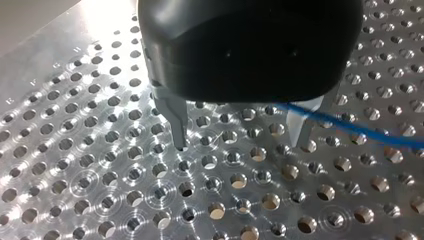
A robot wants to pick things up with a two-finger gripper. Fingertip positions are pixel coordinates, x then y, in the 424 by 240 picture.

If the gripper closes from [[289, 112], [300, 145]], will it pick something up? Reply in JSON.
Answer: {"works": false, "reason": "misses"}

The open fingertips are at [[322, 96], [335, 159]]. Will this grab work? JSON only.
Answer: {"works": true}

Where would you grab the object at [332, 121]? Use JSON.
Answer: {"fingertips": [[333, 106], [341, 146]]}

